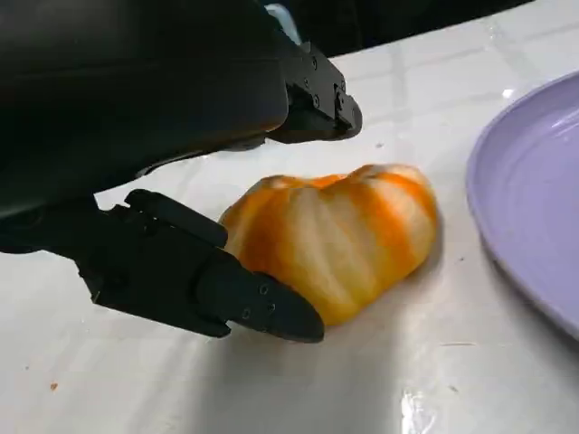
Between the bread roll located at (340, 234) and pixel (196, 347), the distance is 3.7 inches.
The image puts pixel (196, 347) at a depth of 6.9 inches.
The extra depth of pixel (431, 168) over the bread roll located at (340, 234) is 3.0 inches.
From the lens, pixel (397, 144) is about 9.9 inches away.
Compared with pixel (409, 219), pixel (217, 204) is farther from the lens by 4.7 inches.
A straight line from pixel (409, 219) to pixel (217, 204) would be 6.3 inches long.
